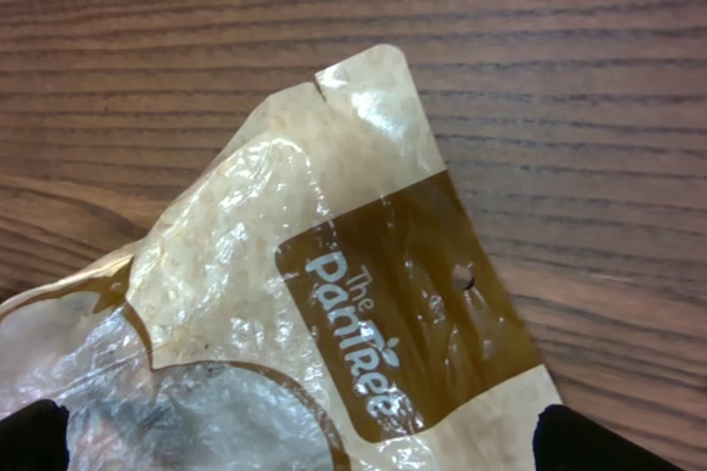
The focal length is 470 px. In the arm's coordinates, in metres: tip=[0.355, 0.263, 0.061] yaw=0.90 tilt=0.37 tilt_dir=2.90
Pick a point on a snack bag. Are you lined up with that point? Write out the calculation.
Snack bag: pixel (282, 356)
Where the gripper would land: (343, 339)
Gap right in the image ≈ -0.016 m
Gap up in the image ≈ 0.000 m
Image right, in the arm's axes = (cos(yaw), sin(yaw)) = (cos(0.90), sin(0.90)) = (0.622, 0.783)
Image up, in the arm's axes = (-sin(yaw), cos(yaw)) = (-0.783, 0.622)
Move = gap right · image right + gap up · image up = -0.016 · (0.622, 0.783) + 0.000 · (-0.783, 0.622) = (-0.010, -0.013) m
New position = tip + move = (0.355, 0.263) + (-0.010, -0.013) = (0.345, 0.250) m
Distance to move = √((-0.010)² + (-0.013)²) = 0.016 m
Lined up (within 0.02 m)? 0.016 < 0.02, so yes
